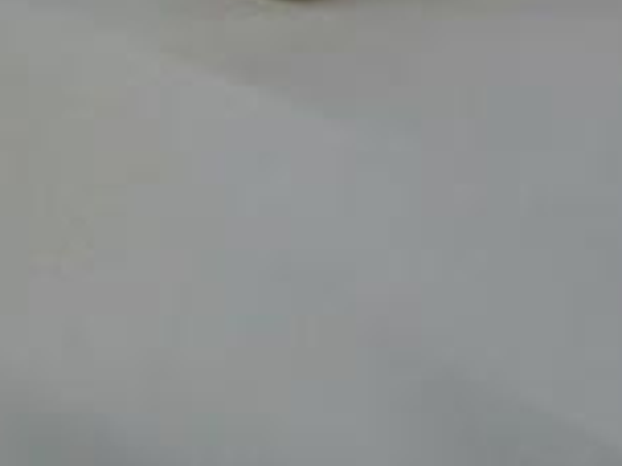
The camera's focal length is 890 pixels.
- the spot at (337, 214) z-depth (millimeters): 218
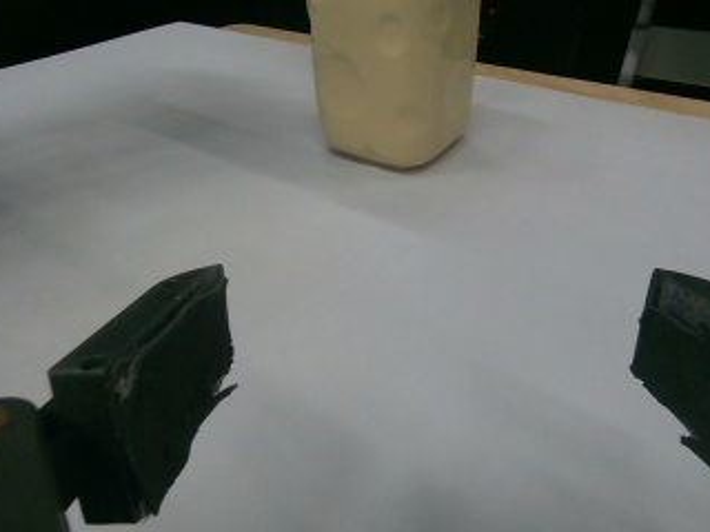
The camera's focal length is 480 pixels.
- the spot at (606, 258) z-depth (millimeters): 226
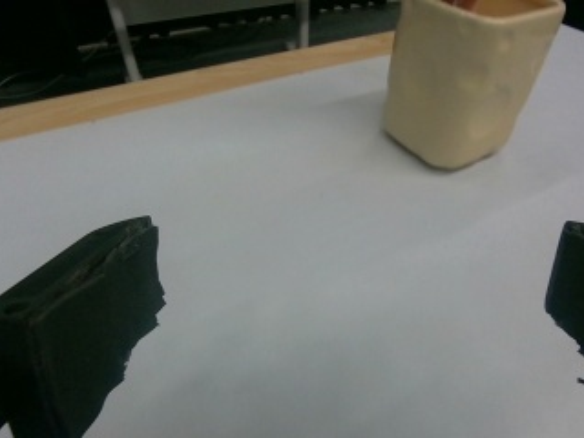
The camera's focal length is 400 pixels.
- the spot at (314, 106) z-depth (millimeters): 361
